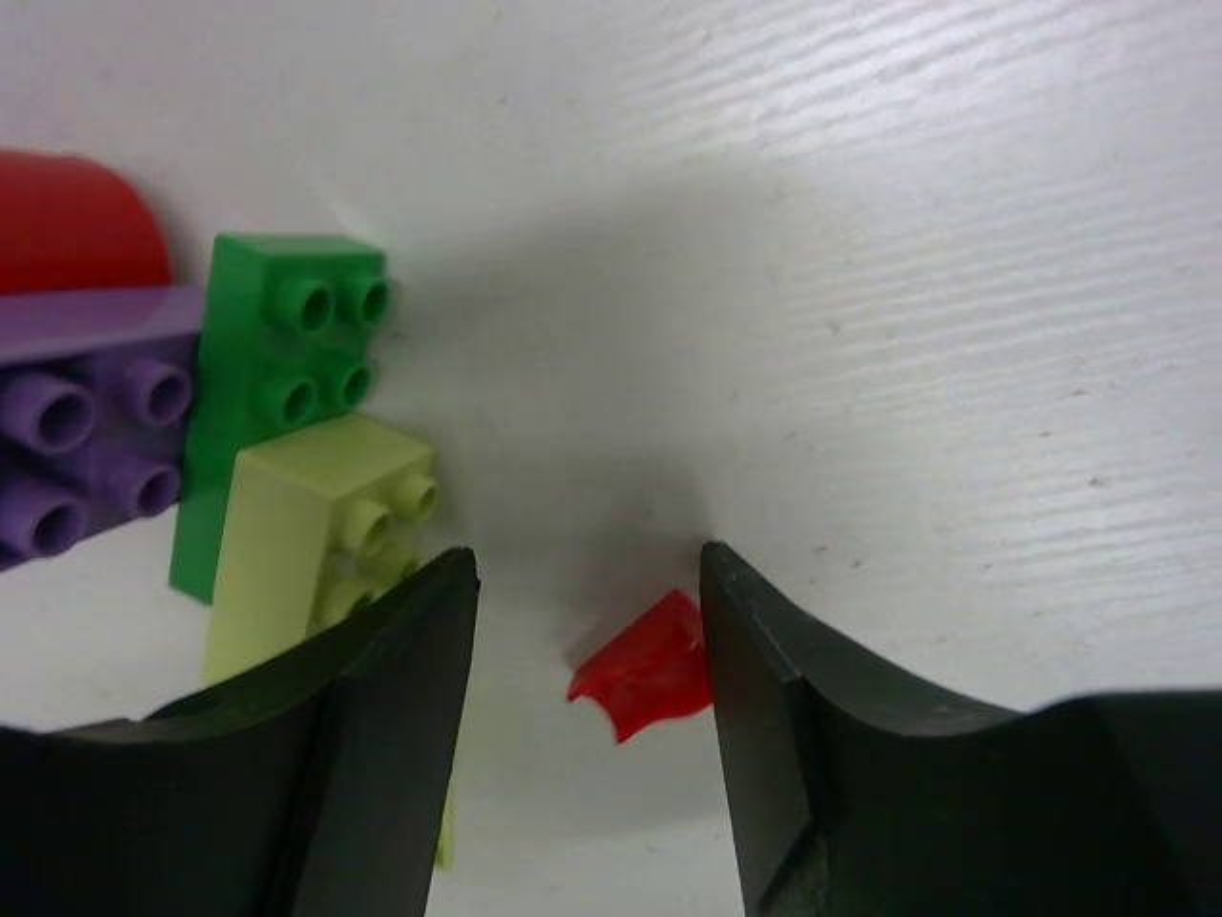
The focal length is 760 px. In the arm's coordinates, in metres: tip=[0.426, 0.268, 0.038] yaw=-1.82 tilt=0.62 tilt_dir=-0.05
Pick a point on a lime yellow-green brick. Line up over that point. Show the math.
Lime yellow-green brick: pixel (329, 495)
Where the gripper would land: (592, 551)
Error right in the picture ~ -0.036 m
Error up in the picture ~ 0.022 m
Picture right, in the arm's axes = (cos(yaw), sin(yaw)) = (cos(-1.82), sin(-1.82)) = (-0.247, -0.969)
Picture up, in the arm's axes = (-sin(yaw), cos(yaw)) = (0.969, -0.247)
Move = error right * picture right + error up * picture up = -0.036 * (-0.247, -0.969) + 0.022 * (0.969, -0.247) = (0.030, 0.029) m
Goal = tip + move = (0.426, 0.268) + (0.030, 0.029) = (0.456, 0.297) m
Distance to move = sqrt(0.030**2 + 0.029**2) = 0.042 m
Lined up already (within 0.02 m)? 0.042 >= 0.02, so no
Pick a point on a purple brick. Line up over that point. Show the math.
Purple brick: pixel (96, 362)
Where the gripper would land: (592, 551)
Error right in the picture ~ -0.058 m
Error up in the picture ~ 0.045 m
Picture right, in the arm's axes = (cos(yaw), sin(yaw)) = (cos(-1.82), sin(-1.82)) = (-0.247, -0.969)
Picture up, in the arm's axes = (-sin(yaw), cos(yaw)) = (0.969, -0.247)
Move = error right * picture right + error up * picture up = -0.058 * (-0.247, -0.969) + 0.045 * (0.969, -0.247) = (0.058, 0.045) m
Goal = tip + move = (0.426, 0.268) + (0.058, 0.045) = (0.484, 0.313) m
Distance to move = sqrt(0.058**2 + 0.045**2) = 0.073 m
Lined up already (within 0.02 m)? 0.073 >= 0.02, so no
